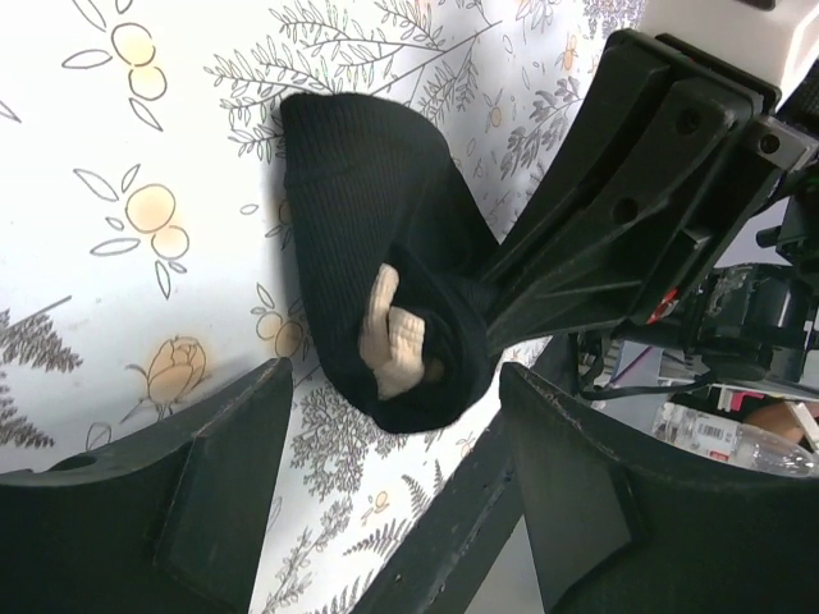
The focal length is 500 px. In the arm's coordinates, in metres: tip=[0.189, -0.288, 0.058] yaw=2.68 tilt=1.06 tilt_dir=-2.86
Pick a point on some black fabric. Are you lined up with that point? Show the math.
Black fabric: at (379, 195)
Spot straight below the gripper: (365, 363)
Error right in the picture ≈ 0.019 m
Error up in the picture ≈ 0.051 m
Picture right, in the arm's axes = (cos(yaw), sin(yaw)) = (cos(2.68), sin(2.68)) = (-0.895, 0.445)
Picture up, in the arm's axes = (-sin(yaw), cos(yaw)) = (-0.445, -0.895)
Move = error right × picture right + error up × picture up = 0.019 × (-0.895, 0.445) + 0.051 × (-0.445, -0.895) = (-0.040, -0.037) m
Goal = tip + move = (0.189, -0.288) + (-0.040, -0.037) = (0.149, -0.325) m
Length of the move = √((-0.040)² + (-0.037)²) = 0.054 m
Lined up (within 0.02 m)? 0.054 ≥ 0.02, so no
